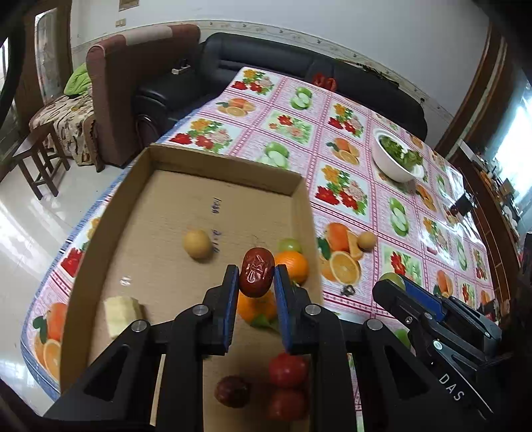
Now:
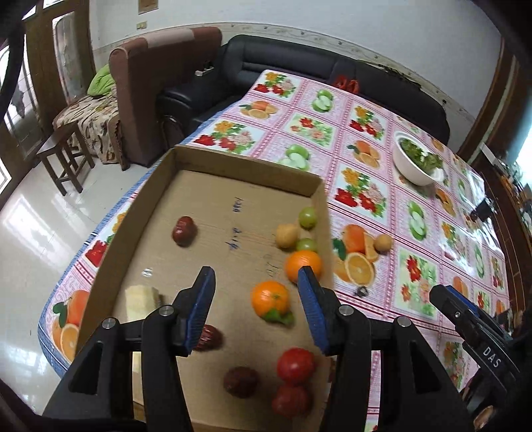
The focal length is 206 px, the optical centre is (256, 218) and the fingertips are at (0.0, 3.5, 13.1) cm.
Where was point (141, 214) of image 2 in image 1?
[116, 218]
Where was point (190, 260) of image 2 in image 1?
[169, 266]
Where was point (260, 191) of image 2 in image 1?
[239, 190]
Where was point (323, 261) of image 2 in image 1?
[309, 262]
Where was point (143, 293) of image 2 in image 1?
[122, 304]
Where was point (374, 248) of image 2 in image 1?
[358, 246]
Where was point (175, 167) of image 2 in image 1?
[151, 167]
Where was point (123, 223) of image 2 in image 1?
[98, 228]
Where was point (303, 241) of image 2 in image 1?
[286, 242]
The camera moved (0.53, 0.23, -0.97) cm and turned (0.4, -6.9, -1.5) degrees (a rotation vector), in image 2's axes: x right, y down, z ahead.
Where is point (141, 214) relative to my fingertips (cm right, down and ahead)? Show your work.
Same point in image 1: (116, 218)
Lens distortion: too large to triangulate
Depth by eye ~ 20.3 cm
Right of the camera ~ -12.8 cm
Down from the camera ~ -0.5 cm
Offset = (right, down, depth) - fingertips = (-12.8, -0.5, 20.3) - (0.0, 3.5, 13.1) = (-12.8, -4.0, 7.2) cm
If I closed now, would that point be between the fingertips? no
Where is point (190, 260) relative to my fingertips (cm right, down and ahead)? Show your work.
Same point in image 1: (169, 266)
Lens distortion: small
With the camera's turn undone = (169, 266) rotated by (-0.4, 6.9, 1.5) degrees = (196, 264)
Shift in x = 196 - 190 = 6 px, too small to triangulate
Depth by eye ~ 19.8 cm
Right of the camera ~ -6.7 cm
Down from the camera ~ 4.2 cm
Offset = (right, down, depth) - fingertips = (-6.7, 4.2, 19.8) - (0.0, 3.5, 13.1) = (-6.7, 0.7, 6.7) cm
If I closed now, would that point be between the fingertips? no
